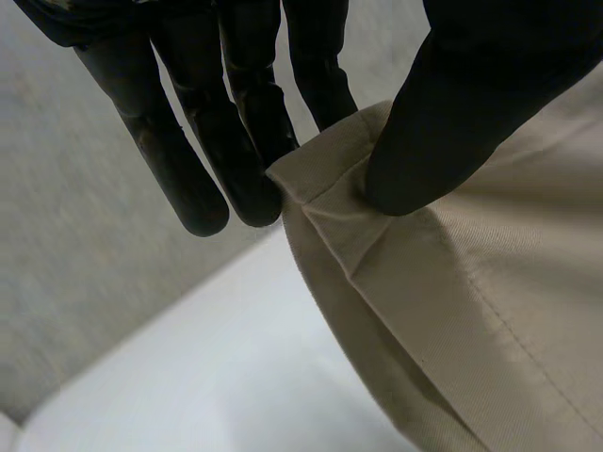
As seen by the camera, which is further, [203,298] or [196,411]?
[203,298]

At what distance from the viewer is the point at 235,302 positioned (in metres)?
0.57

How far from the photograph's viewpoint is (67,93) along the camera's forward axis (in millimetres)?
547

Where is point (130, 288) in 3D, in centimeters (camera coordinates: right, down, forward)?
(-29.5, 10.2, 63.2)

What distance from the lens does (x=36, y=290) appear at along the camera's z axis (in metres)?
0.57

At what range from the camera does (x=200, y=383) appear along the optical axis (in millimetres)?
441

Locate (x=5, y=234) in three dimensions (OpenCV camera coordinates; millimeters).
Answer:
(-439, 7, 541)

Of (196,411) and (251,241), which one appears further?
(251,241)

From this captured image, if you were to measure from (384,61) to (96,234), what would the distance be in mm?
662

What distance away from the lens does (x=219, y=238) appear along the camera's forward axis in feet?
2.26

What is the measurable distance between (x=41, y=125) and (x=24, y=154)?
50mm

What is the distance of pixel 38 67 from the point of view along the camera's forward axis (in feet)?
1.73

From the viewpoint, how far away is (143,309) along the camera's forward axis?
2.123ft

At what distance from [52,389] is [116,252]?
24.6 cm

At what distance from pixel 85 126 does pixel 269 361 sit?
0.45 m

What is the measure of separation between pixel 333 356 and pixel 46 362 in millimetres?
499

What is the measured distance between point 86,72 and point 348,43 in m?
0.48

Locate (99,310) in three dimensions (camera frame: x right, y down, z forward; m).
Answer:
(-0.340, 0.136, 0.615)

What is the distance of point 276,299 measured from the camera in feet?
1.70

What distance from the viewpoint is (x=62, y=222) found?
22.47 inches
